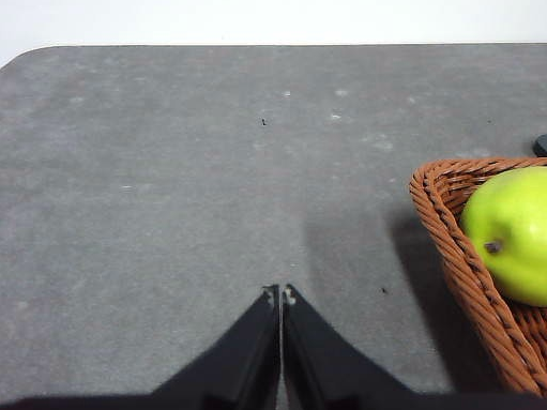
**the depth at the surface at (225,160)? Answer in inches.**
About 17.2 in.

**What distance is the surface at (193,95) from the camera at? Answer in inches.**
I'd say 22.3 in.

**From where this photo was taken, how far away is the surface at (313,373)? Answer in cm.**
Looks like 8.4 cm.

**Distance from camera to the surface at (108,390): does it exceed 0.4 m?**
no

